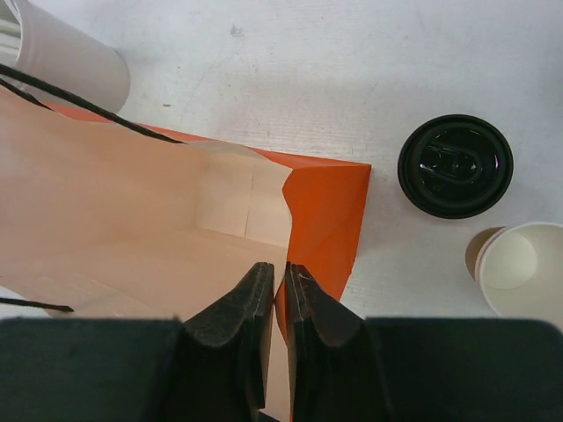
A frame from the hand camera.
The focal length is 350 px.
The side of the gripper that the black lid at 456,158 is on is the right.
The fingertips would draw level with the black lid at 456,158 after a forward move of 0.131 meters.
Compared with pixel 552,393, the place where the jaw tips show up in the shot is higher.
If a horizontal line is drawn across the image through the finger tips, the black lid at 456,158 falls above it.
